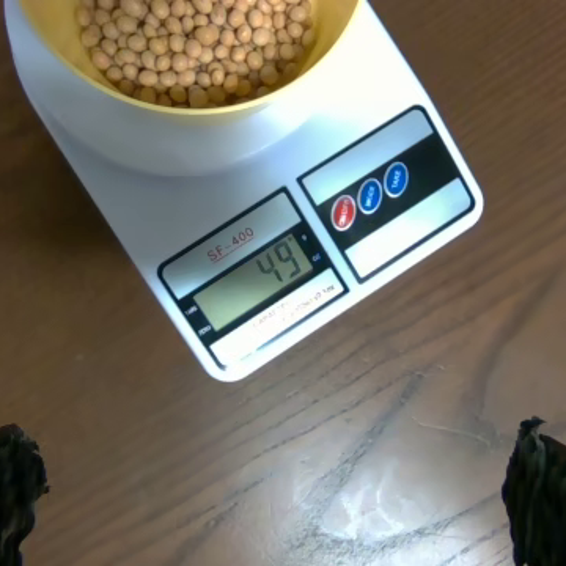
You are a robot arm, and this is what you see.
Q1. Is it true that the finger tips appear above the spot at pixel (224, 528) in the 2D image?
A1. Yes

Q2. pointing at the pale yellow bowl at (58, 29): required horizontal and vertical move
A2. 0.075 m to the left; 0.074 m up

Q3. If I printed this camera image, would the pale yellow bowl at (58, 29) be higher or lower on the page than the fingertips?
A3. Higher

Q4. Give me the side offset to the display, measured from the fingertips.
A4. 0.001 m to the right

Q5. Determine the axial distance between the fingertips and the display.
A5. Approx. 0.136 m

